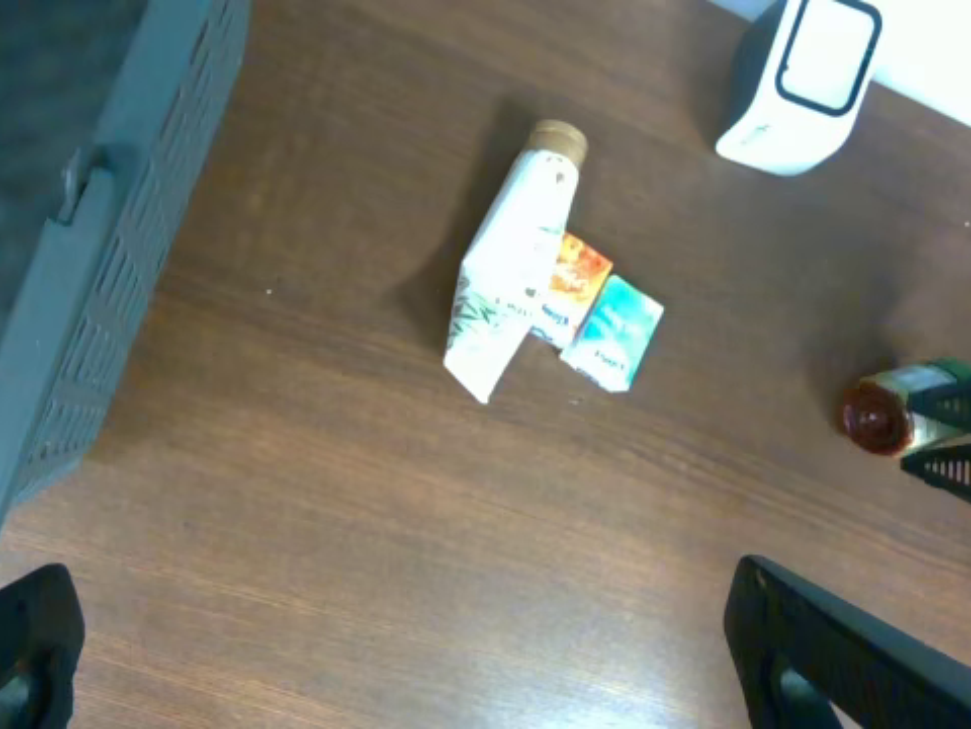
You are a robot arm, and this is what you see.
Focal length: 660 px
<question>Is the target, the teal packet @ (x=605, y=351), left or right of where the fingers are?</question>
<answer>right</answer>
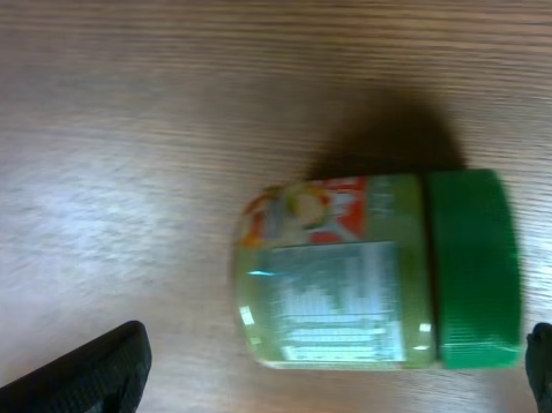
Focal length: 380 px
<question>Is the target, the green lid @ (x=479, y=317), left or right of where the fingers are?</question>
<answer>right</answer>
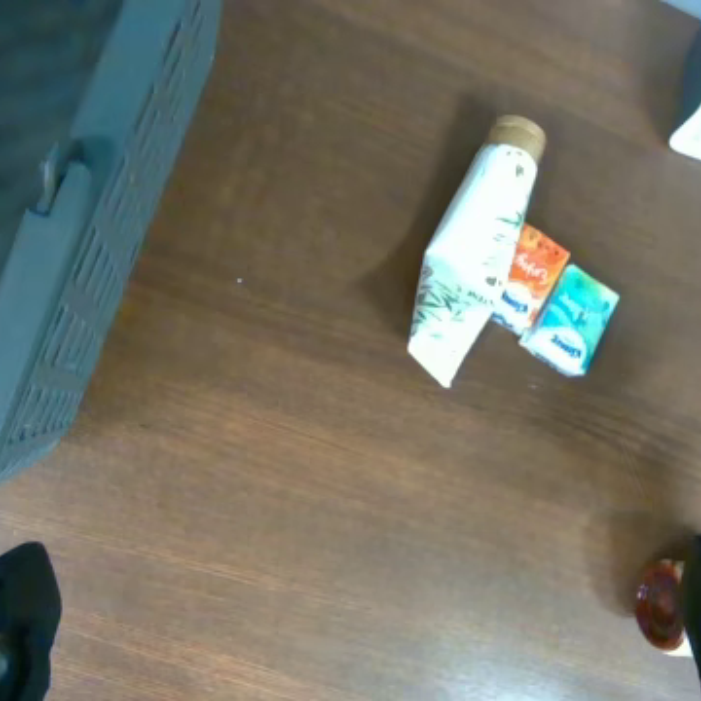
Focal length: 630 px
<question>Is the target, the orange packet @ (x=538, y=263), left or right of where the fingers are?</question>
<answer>right</answer>
